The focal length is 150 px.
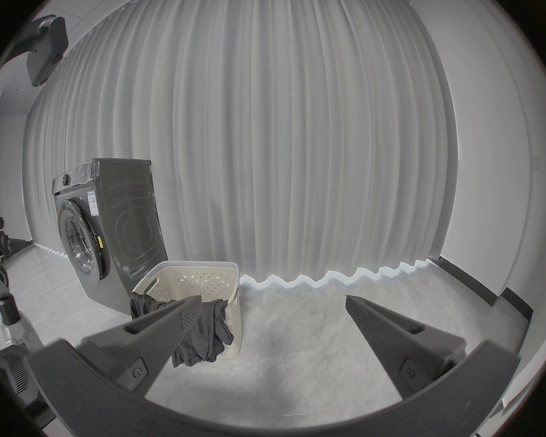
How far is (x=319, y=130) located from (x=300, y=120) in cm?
12.2

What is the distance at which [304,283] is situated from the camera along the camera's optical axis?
102.5 cm

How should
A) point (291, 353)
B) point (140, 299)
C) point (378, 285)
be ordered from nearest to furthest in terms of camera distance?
point (140, 299), point (291, 353), point (378, 285)

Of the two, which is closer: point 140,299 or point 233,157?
point 140,299

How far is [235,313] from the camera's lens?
489 mm

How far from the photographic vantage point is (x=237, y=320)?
0.548 meters

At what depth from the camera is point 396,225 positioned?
0.919 m

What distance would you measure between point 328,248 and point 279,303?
0.448m

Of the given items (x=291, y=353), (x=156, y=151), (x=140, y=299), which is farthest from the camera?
(x=156, y=151)

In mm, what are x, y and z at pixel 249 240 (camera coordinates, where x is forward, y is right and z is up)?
(928, -140, -131)

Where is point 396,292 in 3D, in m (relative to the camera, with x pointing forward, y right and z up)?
(0.815, 0.838, -0.501)

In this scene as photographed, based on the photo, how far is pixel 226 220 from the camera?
0.861 meters

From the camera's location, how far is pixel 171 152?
31.70 inches

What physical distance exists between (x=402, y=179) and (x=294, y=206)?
0.748m

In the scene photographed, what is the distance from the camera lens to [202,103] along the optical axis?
2.363ft

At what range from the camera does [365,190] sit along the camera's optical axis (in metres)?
0.826

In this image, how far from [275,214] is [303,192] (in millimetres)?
198

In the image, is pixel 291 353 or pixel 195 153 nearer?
pixel 291 353

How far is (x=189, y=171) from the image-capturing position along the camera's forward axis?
2.627 ft

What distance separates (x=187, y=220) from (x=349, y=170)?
39.50 inches

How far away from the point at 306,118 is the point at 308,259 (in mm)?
846

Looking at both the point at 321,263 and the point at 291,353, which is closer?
the point at 291,353

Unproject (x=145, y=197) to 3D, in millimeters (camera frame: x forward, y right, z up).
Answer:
(735, -737, 121)
